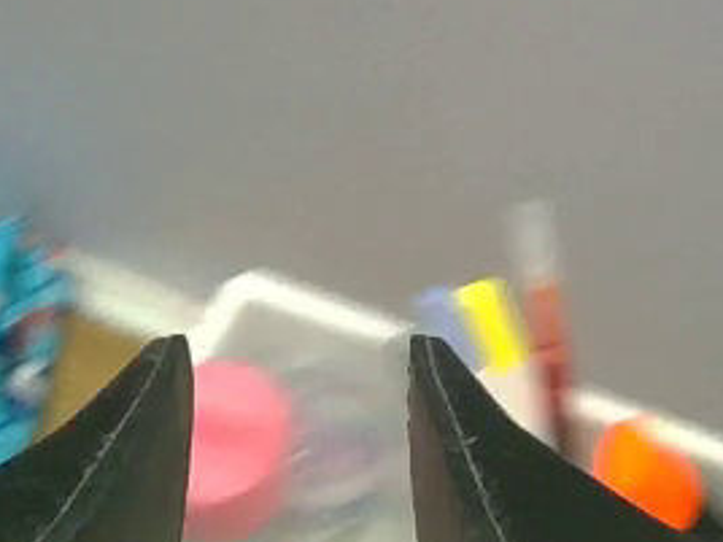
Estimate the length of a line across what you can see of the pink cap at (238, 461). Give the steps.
True size ~ 4.6 cm
Edge pixels: (234, 537), (245, 364)
Size in pixels = sqrt((245 - 234)**2 + (537 - 364)**2) = 173 px
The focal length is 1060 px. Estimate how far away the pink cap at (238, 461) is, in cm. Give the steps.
Distance = focal length * true size / size in pixels = 1060 * 4.6 / 173 = 28.2 cm
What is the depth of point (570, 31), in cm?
45.6
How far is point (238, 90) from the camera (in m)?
0.558
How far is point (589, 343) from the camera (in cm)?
59.3
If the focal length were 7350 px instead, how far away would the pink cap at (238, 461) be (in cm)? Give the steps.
Distance = focal length * true size / size in pixels = 7350 * 4.6 / 173 = 195.4 cm
